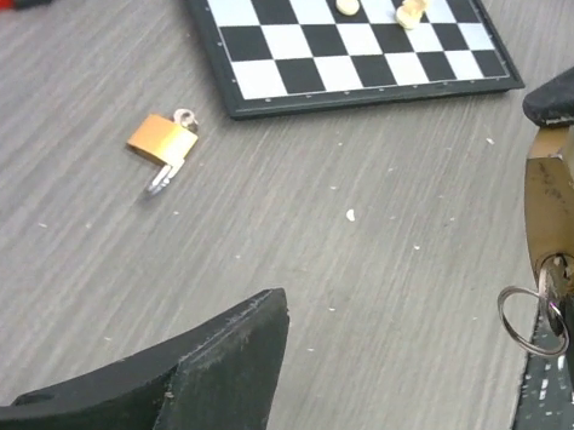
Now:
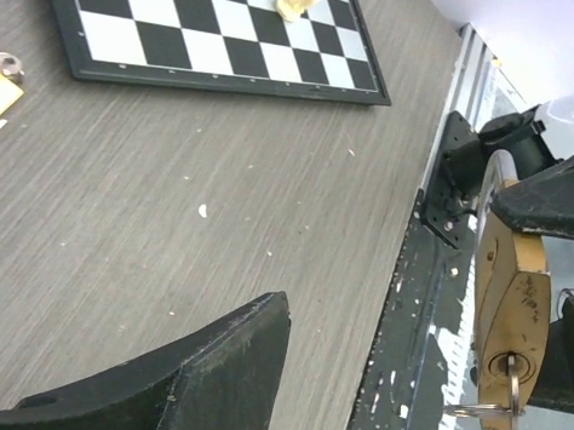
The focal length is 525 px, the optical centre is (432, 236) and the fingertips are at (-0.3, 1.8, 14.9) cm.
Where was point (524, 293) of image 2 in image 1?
[543, 183]
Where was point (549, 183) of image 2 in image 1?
out of view
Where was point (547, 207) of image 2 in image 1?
[570, 94]
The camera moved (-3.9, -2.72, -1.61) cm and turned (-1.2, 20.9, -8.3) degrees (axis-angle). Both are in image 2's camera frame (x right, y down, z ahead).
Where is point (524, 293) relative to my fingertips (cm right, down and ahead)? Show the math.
In image 1: (543, 183)
Lens distortion: small
Corrected for the turn = (543, 183) rotated by (1.2, -20.9, 8.3) degrees = (357, 175)
Shift in x = 357 - 524 = -167 px
Pixels from centre = 357 - 432 = -75 px
Depth = (focal length * move right - pixels from centre * move ahead) / shift = (525 * (-3.9) - (-75) * (-1.61)) / (-167) = (-2047.5 - 120.75) / (-167) = -2168.25 / (-167) = 13.0 cm
Right of the camera = (x - centre x) * depth / focal length = (524 - 432) * 13.0 / 525 = 2.3 cm
Down from the camera = (y - centre y) * depth / focal length = (293 - 236) * 13.0 / 525 = 1.4 cm
Offset = (right, down, depth) - fingertips = (2.3, 1.4, 13.0) - (-0.3, 1.8, 14.9) = (2.6, -0.4, -1.9) cm
Between the fingers? maybe
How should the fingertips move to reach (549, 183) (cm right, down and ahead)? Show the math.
In image 1: out of view, so can't triangulate
Estimated depth ~ 15.7 cm
Right of the camera = (x - centre x) * depth / focal length = (549 - 432) * 15.7 / 525 = 3.5 cm
Down from the camera = (y - centre y) * depth / focal length = (183 - 236) * 15.7 / 525 = -1.6 cm
Offset = (right, down, depth) - fingertips = (3.5, -1.6, 15.7) - (-0.3, 1.8, 14.9) = (3.8, -3.4, 0.8) cm
Between the fingers? no
